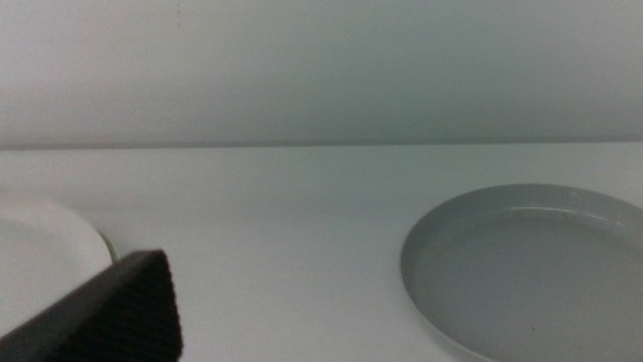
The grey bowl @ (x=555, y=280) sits 13.4 in from the gripper's fingertips.
